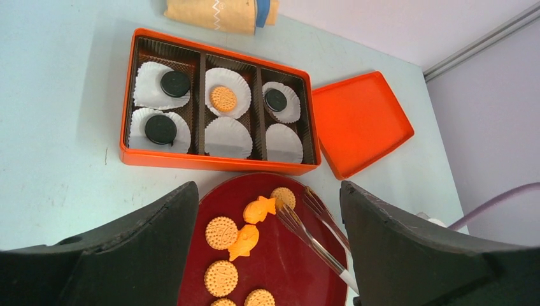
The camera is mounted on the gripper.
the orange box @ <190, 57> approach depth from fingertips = 14 inches
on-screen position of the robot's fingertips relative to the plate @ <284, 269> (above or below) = above
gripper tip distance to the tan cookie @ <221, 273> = 12 inches
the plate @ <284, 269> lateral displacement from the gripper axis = right by 1 inch
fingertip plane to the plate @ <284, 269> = 2 inches
